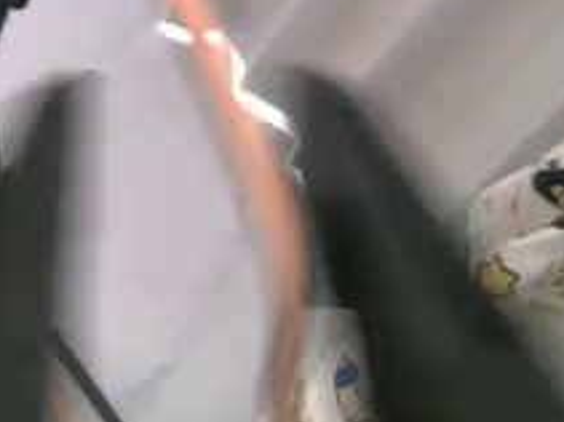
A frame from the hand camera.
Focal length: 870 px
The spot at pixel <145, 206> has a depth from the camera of 1.42 m.
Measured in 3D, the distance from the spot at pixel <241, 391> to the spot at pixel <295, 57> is 0.63 m.
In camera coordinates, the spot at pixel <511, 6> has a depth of 1.33 m.
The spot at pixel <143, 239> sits 1.39 m from the camera.
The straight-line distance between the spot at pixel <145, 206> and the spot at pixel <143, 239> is 0.06 m.
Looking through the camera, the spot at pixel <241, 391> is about 1.33 m away.
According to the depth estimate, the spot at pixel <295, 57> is 1.62 m from the camera.
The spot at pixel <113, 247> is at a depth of 1.35 m.
